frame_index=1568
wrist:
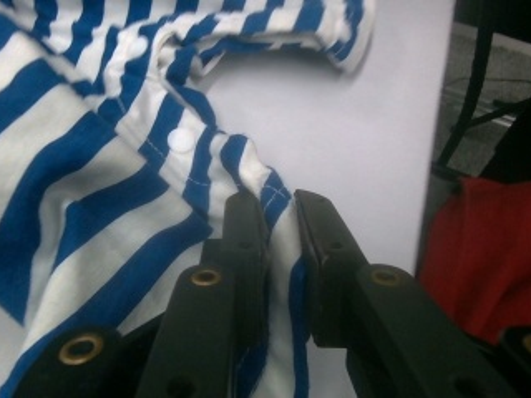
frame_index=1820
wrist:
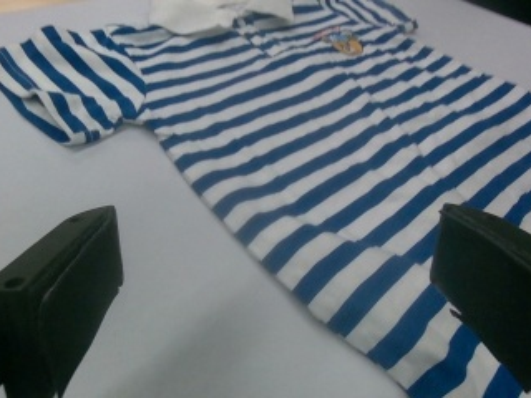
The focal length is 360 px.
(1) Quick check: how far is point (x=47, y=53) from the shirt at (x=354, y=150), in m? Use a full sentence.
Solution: The straight-line distance between point (x=47, y=53) and the shirt at (x=354, y=150) is 0.224 meters.
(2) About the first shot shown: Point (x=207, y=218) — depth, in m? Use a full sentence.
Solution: The camera is separated from point (x=207, y=218) by 0.113 meters.
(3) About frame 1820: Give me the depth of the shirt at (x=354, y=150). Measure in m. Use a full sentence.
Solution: Relative to the camera, the shirt at (x=354, y=150) sits at a depth of 0.229 meters.
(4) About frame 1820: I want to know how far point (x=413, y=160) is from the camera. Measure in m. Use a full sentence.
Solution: From the lens, point (x=413, y=160) is about 0.228 meters away.
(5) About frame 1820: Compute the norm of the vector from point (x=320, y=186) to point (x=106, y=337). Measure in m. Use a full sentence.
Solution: A straight line from point (x=320, y=186) to point (x=106, y=337) would be 0.130 meters long.
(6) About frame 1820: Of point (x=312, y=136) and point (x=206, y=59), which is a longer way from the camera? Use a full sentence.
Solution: For point (x=312, y=136) versus point (x=206, y=59), the deeper object is point (x=206, y=59).
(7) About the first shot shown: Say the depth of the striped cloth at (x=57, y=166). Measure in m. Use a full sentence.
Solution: In camera coordinates, the striped cloth at (x=57, y=166) has a depth of 0.103 meters.
